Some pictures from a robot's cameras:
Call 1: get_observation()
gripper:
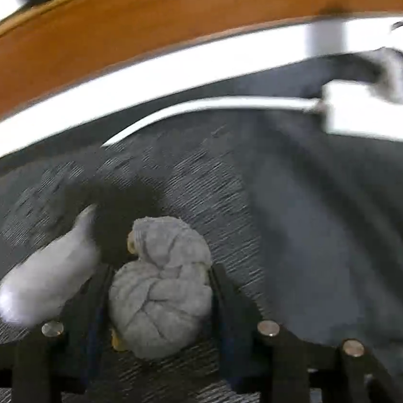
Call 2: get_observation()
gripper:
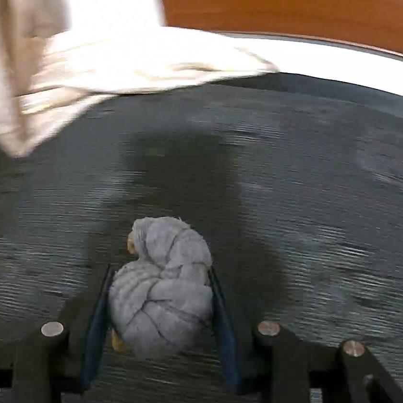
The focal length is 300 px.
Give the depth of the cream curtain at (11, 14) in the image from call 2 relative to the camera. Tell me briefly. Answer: That's 272 millimetres.
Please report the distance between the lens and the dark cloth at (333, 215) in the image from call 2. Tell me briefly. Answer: The camera is 182 millimetres from the dark cloth at (333, 215) in the image from call 2.
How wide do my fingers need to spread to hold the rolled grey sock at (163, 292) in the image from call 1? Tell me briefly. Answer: It measures about 37 millimetres.
